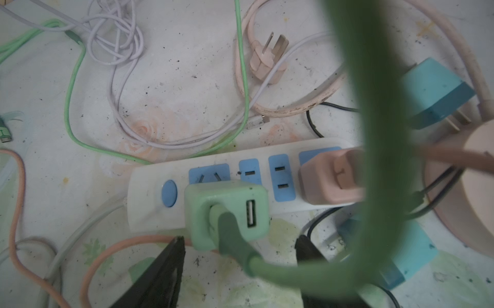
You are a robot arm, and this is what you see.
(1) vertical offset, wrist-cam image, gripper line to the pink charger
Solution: Up by 3.4 centimetres
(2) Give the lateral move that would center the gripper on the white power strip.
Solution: Left by 7.9 centimetres
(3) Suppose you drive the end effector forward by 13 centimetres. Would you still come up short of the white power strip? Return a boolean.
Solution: False
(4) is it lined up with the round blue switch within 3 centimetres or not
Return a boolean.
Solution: False
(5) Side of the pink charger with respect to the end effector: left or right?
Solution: Right
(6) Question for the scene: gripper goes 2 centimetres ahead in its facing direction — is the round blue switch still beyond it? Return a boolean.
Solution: True
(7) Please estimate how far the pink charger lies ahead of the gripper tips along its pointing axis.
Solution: About 1.0 centimetres
